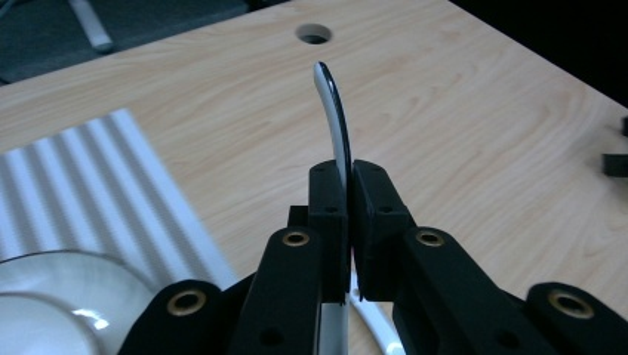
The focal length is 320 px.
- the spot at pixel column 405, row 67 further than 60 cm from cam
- no
